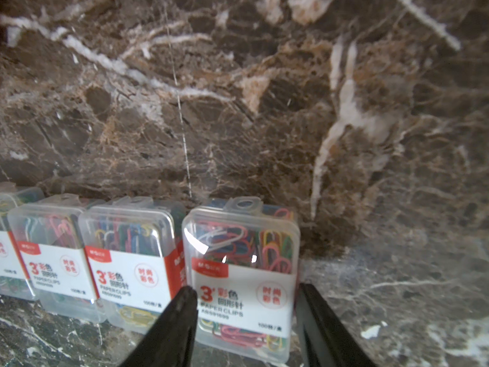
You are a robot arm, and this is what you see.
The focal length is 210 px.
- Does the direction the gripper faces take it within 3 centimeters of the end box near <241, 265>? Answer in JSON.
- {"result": true}
